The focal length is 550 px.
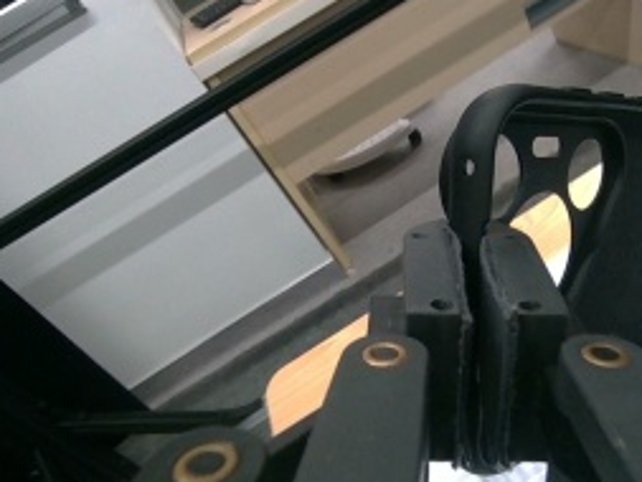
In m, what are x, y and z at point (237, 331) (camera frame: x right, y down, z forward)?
(-0.234, 0.261, 1.659)

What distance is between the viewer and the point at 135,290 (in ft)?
4.986

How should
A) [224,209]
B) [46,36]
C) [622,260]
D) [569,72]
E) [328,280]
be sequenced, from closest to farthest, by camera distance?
[622,260], [46,36], [224,209], [328,280], [569,72]

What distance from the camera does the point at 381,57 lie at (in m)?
1.384

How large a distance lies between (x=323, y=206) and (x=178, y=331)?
2.227ft

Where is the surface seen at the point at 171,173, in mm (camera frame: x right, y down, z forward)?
(-351, -162, 1392)

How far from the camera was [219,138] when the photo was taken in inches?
54.19

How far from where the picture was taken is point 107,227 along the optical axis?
1.422 m

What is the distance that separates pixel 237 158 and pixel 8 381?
26.70 inches

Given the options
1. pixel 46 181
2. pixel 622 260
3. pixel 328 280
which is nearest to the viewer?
pixel 622 260

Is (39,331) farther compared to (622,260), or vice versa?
(39,331)

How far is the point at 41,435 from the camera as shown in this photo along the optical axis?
48.69 inches

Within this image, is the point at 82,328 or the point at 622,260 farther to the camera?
the point at 82,328

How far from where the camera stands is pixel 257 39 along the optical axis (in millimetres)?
1264

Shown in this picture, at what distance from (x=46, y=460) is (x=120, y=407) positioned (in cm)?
18.2

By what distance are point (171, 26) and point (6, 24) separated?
0.342 metres

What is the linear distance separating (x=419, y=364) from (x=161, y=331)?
1611mm

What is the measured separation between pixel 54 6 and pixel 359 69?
65.6 centimetres

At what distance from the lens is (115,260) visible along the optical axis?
57.72 inches

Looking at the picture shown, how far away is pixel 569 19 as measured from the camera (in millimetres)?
1826

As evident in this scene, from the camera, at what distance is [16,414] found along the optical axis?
3.954ft

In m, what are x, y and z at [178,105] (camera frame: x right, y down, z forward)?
(-0.315, -0.309, 1.311)

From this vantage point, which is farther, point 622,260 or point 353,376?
point 622,260
